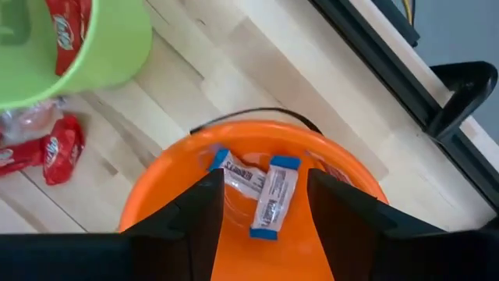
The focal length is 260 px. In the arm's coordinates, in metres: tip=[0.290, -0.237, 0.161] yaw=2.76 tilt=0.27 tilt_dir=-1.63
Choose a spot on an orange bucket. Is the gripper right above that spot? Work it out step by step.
Orange bucket: at (288, 258)
Spot straight below the gripper: (271, 143)
Error right in the picture: about 0.017 m
Error up in the picture: about -0.107 m
Picture right, in the arm's axes = (cos(yaw), sin(yaw)) = (cos(2.76), sin(2.76)) = (-0.928, 0.372)
Picture up, in the arm's axes = (-sin(yaw), cos(yaw)) = (-0.372, -0.928)
Move = error right * picture right + error up * picture up = 0.017 * (-0.928, 0.372) + (-0.107) * (-0.372, -0.928) = (0.024, 0.106) m
Target = tip + move = (0.290, -0.237) + (0.024, 0.106) = (0.314, -0.131) m
Distance to move = sqrt(0.024^2 + 0.106^2) = 0.109 m
Lined up (within 0.02 m)? 0.109 >= 0.02, so no
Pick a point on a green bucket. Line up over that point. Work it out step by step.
Green bucket: at (115, 49)
Spot straight below the gripper: (271, 143)
Error right in the picture: about -0.116 m
Error up in the picture: about 0.076 m
Picture right, in the arm's axes = (cos(yaw), sin(yaw)) = (cos(2.76), sin(2.76)) = (-0.928, 0.372)
Picture up, in the arm's axes = (-sin(yaw), cos(yaw)) = (-0.372, -0.928)
Move = error right * picture right + error up * picture up = -0.116 * (-0.928, 0.372) + 0.076 * (-0.372, -0.928) = (0.079, -0.114) m
Target = tip + move = (0.290, -0.237) + (0.079, -0.114) = (0.369, -0.351) m
Distance to move = sqrt(0.079^2 + (-0.114)^2) = 0.139 m
Lined up to begin with (within 0.02 m)? 0.139 >= 0.02, so no
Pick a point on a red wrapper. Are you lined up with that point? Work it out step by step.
Red wrapper: at (63, 143)
Spot straight below the gripper: (271, 143)
Error right in the picture: about -0.220 m
Error up in the picture: about -0.001 m
Picture right, in the arm's axes = (cos(yaw), sin(yaw)) = (cos(2.76), sin(2.76)) = (-0.928, 0.372)
Picture up, in the arm's axes = (-sin(yaw), cos(yaw)) = (-0.372, -0.928)
Move = error right * picture right + error up * picture up = -0.220 * (-0.928, 0.372) + (-0.001) * (-0.372, -0.928) = (0.205, -0.081) m
Target = tip + move = (0.290, -0.237) + (0.205, -0.081) = (0.495, -0.318) m
Distance to move = sqrt(0.205^2 + (-0.081)^2) = 0.220 m
Lined up (within 0.02 m)? 0.220 >= 0.02, so no
